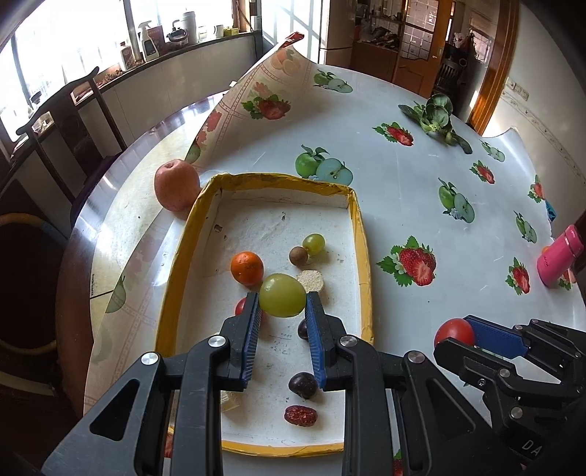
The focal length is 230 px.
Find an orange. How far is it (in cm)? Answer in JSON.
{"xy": [247, 268], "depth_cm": 22.2}
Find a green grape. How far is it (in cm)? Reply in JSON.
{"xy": [281, 296], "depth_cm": 11.2}
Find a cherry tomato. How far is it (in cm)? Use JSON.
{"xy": [458, 329], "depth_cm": 9.7}
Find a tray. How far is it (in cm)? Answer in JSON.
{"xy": [263, 214], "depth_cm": 29.5}
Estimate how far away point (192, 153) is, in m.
0.34
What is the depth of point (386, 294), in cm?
24.0
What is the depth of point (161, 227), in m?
0.29
